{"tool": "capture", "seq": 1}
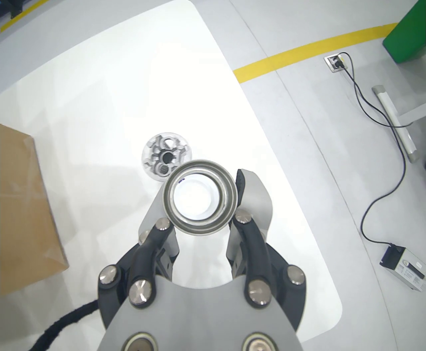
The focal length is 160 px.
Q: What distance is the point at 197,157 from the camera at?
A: 23.4 cm
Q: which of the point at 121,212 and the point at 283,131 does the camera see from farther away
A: the point at 283,131
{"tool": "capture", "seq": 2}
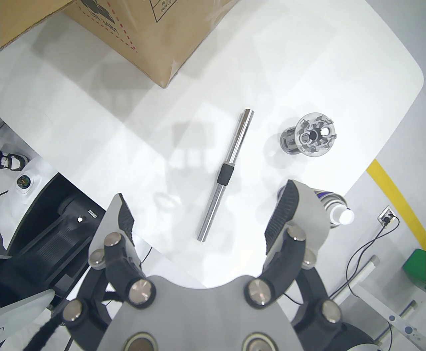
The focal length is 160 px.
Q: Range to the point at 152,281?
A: 6.0 cm
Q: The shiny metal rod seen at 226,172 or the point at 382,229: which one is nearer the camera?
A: the shiny metal rod seen at 226,172
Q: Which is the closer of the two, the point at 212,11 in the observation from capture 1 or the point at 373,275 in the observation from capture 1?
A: the point at 373,275 in the observation from capture 1
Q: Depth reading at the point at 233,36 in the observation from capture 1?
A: 97.8 cm
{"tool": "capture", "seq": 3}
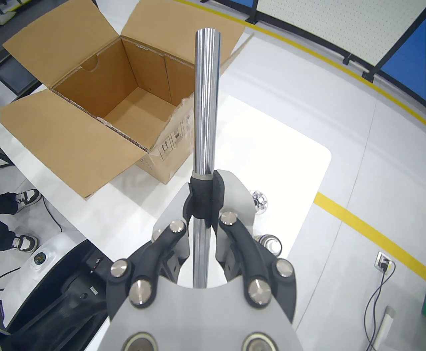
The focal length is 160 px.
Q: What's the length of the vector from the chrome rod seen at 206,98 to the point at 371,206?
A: 155.6 cm
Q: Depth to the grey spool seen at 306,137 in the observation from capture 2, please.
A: 21.0 cm
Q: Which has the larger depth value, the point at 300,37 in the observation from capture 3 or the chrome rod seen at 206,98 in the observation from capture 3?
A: the point at 300,37 in the observation from capture 3
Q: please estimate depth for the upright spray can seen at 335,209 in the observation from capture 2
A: 16.8 cm
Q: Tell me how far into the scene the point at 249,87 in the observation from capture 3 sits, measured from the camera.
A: 143.4 cm
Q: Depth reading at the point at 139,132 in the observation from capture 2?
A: 25.7 cm
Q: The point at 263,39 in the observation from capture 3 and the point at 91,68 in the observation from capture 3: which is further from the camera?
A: the point at 263,39 in the observation from capture 3
